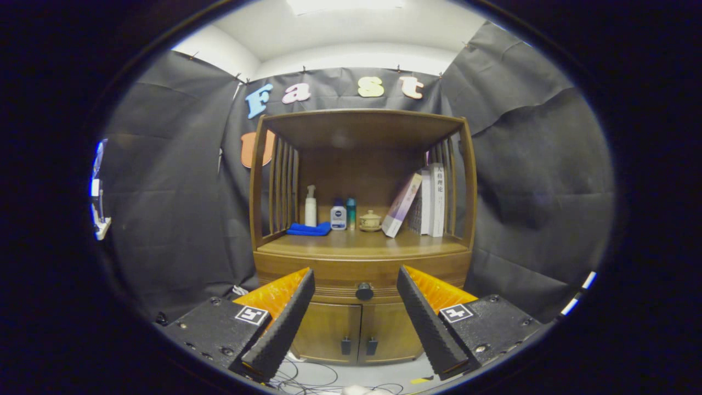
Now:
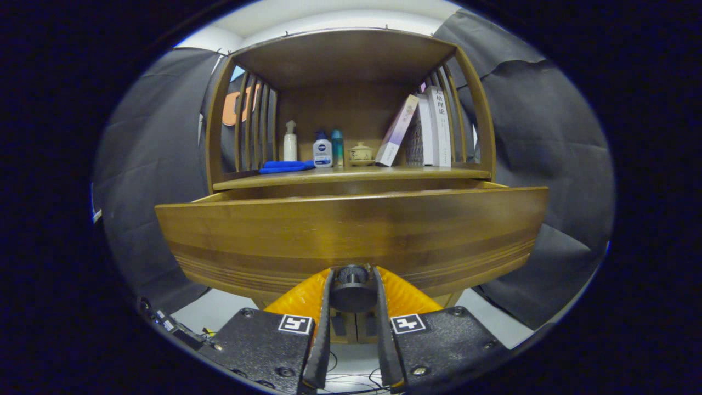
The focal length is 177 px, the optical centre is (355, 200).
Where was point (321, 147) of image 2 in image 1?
[338, 213]
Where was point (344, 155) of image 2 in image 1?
[356, 220]
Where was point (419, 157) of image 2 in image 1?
[418, 227]
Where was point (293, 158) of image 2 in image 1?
[313, 221]
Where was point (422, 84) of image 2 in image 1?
[427, 152]
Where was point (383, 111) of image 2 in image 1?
[391, 178]
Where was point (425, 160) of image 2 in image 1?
[422, 231]
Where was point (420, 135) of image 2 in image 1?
[420, 209]
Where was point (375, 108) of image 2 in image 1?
[384, 174]
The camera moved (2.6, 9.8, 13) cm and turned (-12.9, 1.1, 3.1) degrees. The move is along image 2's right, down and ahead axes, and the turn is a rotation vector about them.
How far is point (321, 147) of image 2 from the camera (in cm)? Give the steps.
Match in image 1: (338, 213)
Lens distortion: too large to triangulate
Estimated depth ~ 52.8 cm
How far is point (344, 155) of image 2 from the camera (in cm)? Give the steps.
Match in image 1: (356, 220)
Lens distortion: too large to triangulate
Estimated depth ~ 58.3 cm
